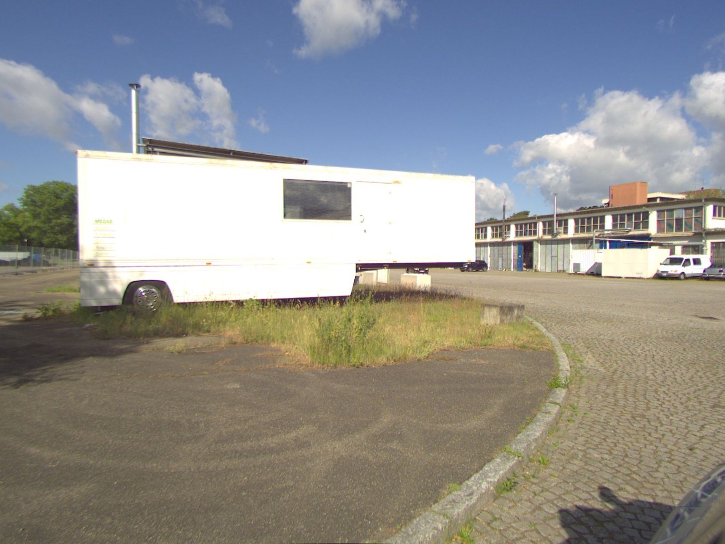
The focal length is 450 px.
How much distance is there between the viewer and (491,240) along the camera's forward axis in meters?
69.9

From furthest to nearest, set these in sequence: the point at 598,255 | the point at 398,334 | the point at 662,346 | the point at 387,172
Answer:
the point at 598,255 > the point at 387,172 > the point at 662,346 > the point at 398,334

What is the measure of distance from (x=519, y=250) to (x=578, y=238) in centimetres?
963

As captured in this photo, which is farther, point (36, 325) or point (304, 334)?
point (36, 325)

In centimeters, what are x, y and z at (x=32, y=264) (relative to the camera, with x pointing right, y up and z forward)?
(-2618, 55, 3462)

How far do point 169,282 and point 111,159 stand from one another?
114 inches

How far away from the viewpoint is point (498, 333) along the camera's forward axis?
27.5 feet

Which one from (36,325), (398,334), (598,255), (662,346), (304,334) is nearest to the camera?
(304,334)

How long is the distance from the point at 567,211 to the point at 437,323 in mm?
54095

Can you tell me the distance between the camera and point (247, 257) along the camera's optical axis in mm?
11368

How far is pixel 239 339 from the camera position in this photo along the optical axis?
7.72 meters

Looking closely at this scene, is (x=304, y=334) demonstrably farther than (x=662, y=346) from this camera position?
No

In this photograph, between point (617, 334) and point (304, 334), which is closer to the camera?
point (304, 334)

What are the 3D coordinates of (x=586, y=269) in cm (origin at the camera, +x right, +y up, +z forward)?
(2440, 32, 5013)

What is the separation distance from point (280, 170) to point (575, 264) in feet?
157

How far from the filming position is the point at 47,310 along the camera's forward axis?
405 inches

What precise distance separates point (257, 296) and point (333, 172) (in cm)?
363

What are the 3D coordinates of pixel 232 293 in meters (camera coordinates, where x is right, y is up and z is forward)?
(-3.13, -0.51, 10.72)

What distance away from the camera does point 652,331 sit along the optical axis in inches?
403

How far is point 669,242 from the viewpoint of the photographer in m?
43.5

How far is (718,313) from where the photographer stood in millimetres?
14812

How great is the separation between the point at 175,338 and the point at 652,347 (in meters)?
8.63

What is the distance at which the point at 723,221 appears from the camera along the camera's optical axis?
1737 inches
